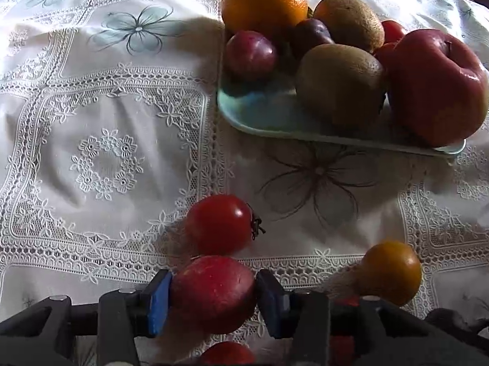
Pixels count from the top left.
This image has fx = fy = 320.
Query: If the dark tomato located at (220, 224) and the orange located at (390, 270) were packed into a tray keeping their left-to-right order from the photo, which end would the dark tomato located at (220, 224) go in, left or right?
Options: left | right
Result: left
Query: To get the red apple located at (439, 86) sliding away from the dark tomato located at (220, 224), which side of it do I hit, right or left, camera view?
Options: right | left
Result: left
